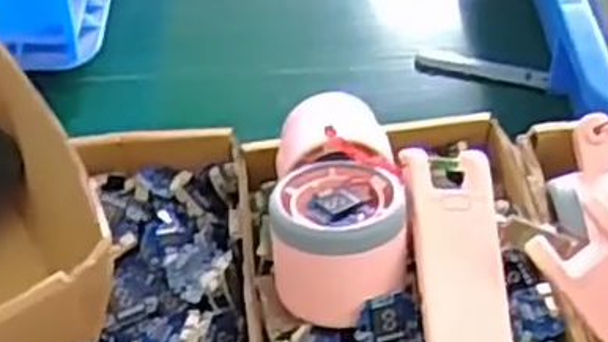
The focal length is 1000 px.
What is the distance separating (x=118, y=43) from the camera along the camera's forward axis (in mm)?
899

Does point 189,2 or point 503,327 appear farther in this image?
point 189,2

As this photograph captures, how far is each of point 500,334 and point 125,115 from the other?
0.576 m

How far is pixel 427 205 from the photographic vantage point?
16.79 inches

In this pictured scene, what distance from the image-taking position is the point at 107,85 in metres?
0.920

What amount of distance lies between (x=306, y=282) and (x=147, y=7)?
1.726 ft

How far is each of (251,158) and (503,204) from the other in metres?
0.128

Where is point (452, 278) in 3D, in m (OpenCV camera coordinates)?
(0.063, 0.045, 0.421)

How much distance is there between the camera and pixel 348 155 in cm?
45.0

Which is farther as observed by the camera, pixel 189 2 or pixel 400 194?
pixel 189 2

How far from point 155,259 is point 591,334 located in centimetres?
20.5

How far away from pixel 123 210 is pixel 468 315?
180mm

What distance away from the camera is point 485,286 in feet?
1.400

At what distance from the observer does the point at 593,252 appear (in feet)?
1.379

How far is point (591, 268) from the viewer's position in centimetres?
41.8

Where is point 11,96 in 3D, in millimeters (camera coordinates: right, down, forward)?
(-132, -33, 459)

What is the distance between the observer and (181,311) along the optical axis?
473mm

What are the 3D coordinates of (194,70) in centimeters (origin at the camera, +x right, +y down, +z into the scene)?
(-10.1, -9.3, 93.6)

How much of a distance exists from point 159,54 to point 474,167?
53.1 centimetres

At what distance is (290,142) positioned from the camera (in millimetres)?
475
